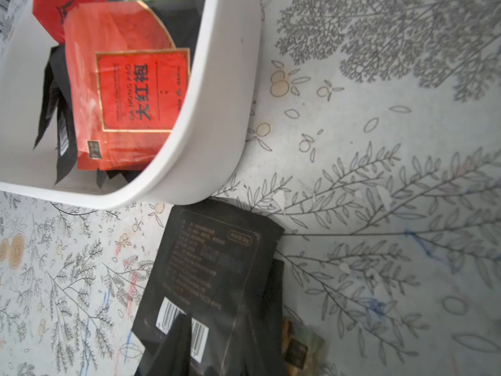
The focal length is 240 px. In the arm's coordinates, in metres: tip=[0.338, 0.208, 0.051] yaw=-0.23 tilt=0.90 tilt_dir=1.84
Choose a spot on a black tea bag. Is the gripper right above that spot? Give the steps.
Black tea bag: pixel (210, 264)
Where the gripper would land: (254, 312)
Gap right in the picture ≈ -0.019 m
Gap up in the picture ≈ 0.022 m
Picture right, in the arm's axes = (cos(yaw), sin(yaw)) = (cos(-0.23), sin(-0.23)) = (0.974, -0.228)
Picture up, in the arm's axes = (-sin(yaw), cos(yaw)) = (0.228, 0.974)
Move = gap right * picture right + gap up * picture up = -0.019 * (0.974, -0.228) + 0.022 * (0.228, 0.974) = (-0.013, 0.026) m
New position = tip + move = (0.338, 0.208) + (-0.013, 0.026) = (0.325, 0.234) m
Distance to move = sqrt((-0.013)^2 + 0.026^2) = 0.029 m
Lined up (within 0.02 m)? 0.029 >= 0.02, so no
